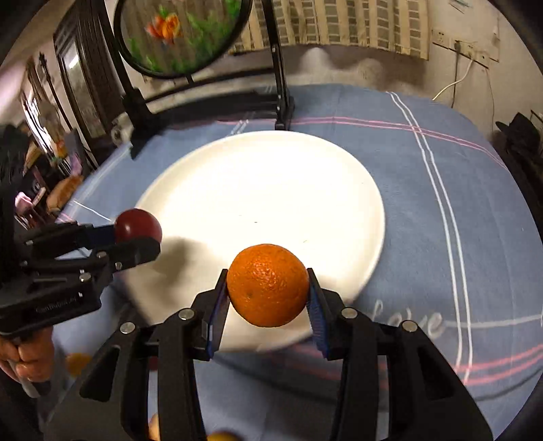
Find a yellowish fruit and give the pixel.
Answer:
(77, 363)

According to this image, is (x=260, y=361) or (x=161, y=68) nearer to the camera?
(x=260, y=361)

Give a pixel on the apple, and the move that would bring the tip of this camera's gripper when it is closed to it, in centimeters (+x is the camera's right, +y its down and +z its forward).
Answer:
(137, 226), offset (-9.8, -3.3, 0.4)

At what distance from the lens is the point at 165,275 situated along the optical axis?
17.6cm

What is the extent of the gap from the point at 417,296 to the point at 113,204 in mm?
418

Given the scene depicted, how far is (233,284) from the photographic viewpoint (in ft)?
0.32

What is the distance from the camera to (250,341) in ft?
0.37

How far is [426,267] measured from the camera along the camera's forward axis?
138 mm

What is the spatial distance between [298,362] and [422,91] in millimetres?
1066

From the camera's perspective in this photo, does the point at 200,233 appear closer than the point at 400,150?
Yes

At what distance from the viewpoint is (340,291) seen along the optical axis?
0.417 feet

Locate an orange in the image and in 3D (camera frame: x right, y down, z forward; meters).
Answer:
(268,285), at (0.000, 0.029, 0.091)

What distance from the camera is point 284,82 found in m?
0.28

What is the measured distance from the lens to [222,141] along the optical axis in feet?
0.86

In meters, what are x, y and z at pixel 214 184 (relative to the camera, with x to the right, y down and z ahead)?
(-0.066, -0.045, 0.246)

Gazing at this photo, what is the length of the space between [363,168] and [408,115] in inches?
8.80

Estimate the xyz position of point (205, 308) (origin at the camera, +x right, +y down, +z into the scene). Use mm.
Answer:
(-27, 37, 80)

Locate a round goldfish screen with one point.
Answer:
[183,34]

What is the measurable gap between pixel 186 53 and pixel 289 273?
0.40 meters

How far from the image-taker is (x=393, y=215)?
177 mm
